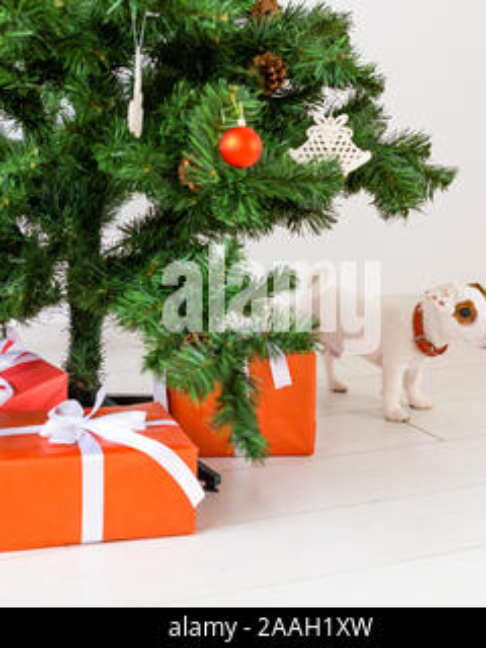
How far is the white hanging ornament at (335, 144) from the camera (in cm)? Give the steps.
Edges: (288, 153), (371, 153)
Physical size ≈ 9.0 cm
Size in the image = 371 - 288 = 83 px
Focal length ≈ 1100 px
Depth = focal length × physical size / size in the image = 1100 × 9.0 / 83 = 119.3 cm
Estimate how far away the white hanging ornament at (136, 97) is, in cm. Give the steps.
Edges: (136, 46), (136, 137)
Physical size ≈ 8.9 cm
Size in the image = 137 - 46 = 91 px
Depth = focal length × physical size / size in the image = 1100 × 8.9 / 91 = 107.6 cm
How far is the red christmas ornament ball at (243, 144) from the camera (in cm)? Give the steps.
Edges: (218, 147), (263, 147)
Physical size ≈ 4.0 cm
Size in the image = 263 - 218 = 45 px
Depth = focal length × physical size / size in the image = 1100 × 4.0 / 45 = 97.8 cm
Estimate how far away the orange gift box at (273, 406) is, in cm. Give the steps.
Edges: (166, 404), (316, 404)
Physical size ≈ 19.7 cm
Size in the image = 316 - 166 = 150 px
Depth = focal length × physical size / size in the image = 1100 × 19.7 / 150 = 144.5 cm
